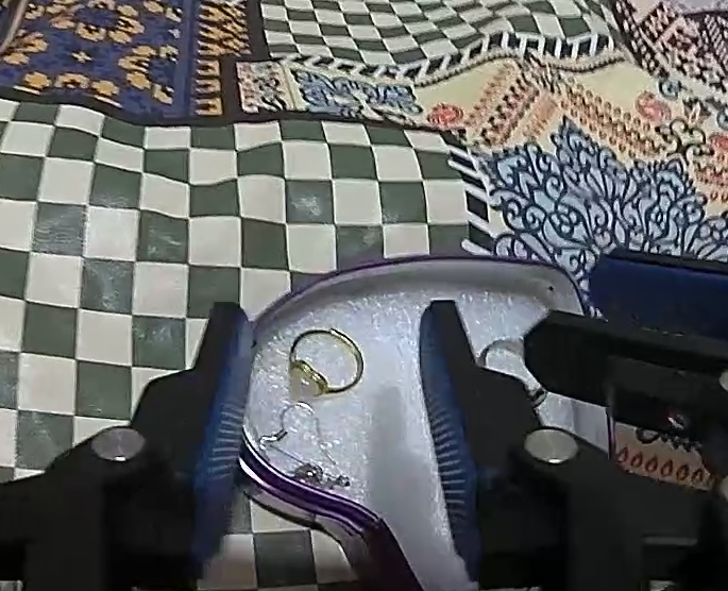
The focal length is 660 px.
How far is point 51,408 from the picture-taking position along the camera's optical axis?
0.493ft

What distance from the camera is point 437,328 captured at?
0.12 m

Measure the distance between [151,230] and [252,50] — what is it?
12.3cm

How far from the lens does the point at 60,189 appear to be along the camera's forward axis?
0.17 meters

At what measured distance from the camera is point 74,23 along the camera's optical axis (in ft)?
0.75

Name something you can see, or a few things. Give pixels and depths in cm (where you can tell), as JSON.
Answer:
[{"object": "patchwork bedspread", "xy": [146, 27], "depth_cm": 25.0}, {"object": "gold ring", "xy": [326, 364]}, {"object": "clear zip pouch", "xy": [390, 311]}]

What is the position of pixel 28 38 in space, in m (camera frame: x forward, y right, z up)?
(0.213, -0.130, 0.094)

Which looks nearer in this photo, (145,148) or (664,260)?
(664,260)

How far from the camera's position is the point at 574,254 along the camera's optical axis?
8.65 inches

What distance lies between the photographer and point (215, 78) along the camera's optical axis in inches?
9.28

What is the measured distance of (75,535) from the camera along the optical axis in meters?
0.07

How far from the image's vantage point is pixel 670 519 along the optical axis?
7.6cm

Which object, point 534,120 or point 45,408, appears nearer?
point 45,408

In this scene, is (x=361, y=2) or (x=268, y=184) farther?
(x=361, y=2)

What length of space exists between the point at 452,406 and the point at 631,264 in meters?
0.07

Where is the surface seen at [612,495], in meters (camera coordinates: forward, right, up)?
(0.076, 0.031, -0.027)
